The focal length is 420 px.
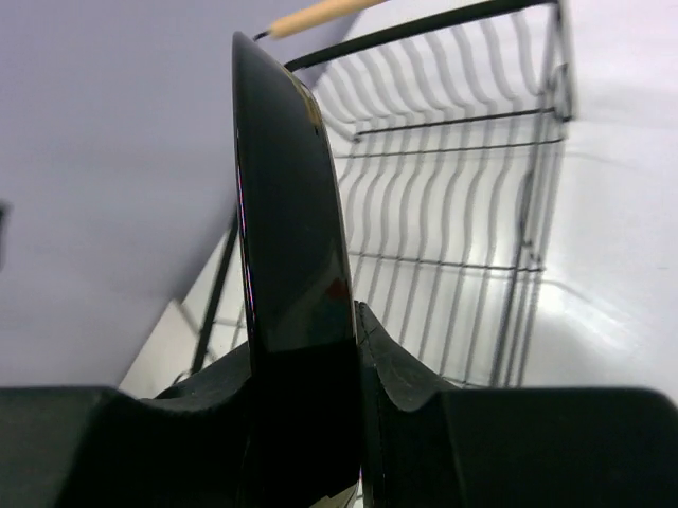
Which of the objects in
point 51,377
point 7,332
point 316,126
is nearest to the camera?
point 316,126

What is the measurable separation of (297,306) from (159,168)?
61.0 cm

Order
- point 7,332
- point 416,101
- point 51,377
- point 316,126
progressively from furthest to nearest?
point 51,377 → point 7,332 → point 416,101 → point 316,126

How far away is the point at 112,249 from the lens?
2.102 feet

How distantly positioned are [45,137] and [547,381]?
0.63 meters

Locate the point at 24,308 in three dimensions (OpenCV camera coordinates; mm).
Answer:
(-466, 76, 609)

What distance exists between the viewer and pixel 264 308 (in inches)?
3.21

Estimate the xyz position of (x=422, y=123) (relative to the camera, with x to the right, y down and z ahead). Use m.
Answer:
(0.103, -0.170, 0.530)

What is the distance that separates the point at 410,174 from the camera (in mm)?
520

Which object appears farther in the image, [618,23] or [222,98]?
[222,98]

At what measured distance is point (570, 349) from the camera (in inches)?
14.45

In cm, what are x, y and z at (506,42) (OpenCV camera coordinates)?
(19.4, -25.1, 48.5)

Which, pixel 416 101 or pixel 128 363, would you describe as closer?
pixel 416 101

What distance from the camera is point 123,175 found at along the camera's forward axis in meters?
0.59

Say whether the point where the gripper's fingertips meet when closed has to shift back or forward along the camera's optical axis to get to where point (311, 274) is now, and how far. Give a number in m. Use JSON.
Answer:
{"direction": "back", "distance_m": 0.061}

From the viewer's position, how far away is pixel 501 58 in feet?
1.58

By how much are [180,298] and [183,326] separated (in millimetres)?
71

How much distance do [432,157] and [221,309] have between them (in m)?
0.39

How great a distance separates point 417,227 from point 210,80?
1.208ft

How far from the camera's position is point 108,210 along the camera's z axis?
606 mm

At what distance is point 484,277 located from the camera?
0.43m

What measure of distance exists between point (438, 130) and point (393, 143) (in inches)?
2.50

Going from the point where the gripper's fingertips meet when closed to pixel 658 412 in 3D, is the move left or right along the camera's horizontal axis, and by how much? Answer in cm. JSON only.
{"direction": "right", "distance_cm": 3.0}

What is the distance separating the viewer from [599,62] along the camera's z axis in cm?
41.7

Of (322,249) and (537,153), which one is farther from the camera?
(537,153)

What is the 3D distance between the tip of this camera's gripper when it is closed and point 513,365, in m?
0.30

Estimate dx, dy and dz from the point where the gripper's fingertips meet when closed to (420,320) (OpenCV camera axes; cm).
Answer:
(9.1, 4.9, 30.6)
